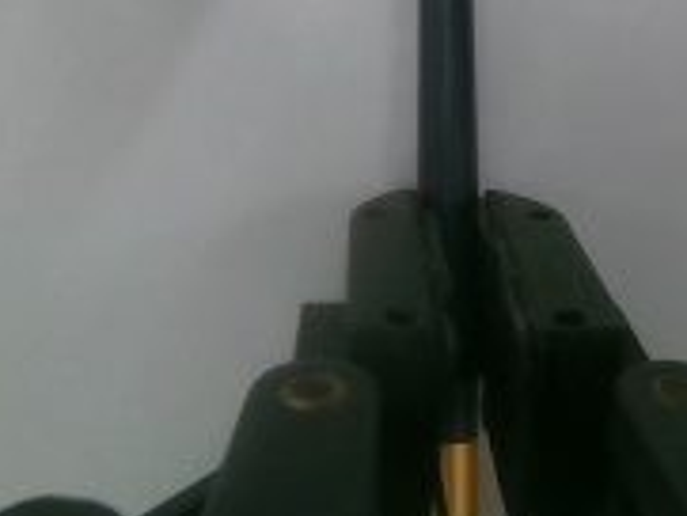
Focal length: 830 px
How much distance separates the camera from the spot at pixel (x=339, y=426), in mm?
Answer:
66
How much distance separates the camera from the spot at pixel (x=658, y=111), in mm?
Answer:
112
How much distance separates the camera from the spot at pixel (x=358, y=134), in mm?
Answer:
112
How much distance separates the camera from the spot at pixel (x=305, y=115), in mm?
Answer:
112
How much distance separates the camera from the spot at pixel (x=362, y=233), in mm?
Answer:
88
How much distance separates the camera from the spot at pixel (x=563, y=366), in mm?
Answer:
73
